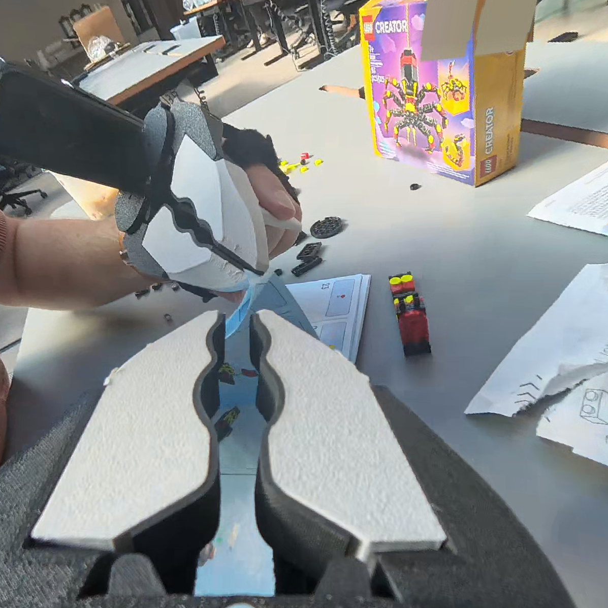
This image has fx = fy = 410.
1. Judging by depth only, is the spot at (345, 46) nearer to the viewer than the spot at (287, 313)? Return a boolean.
False
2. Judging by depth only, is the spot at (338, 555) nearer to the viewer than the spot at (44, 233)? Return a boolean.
True
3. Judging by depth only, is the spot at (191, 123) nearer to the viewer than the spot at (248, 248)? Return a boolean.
False
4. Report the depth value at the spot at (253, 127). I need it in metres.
Around 0.780 m.
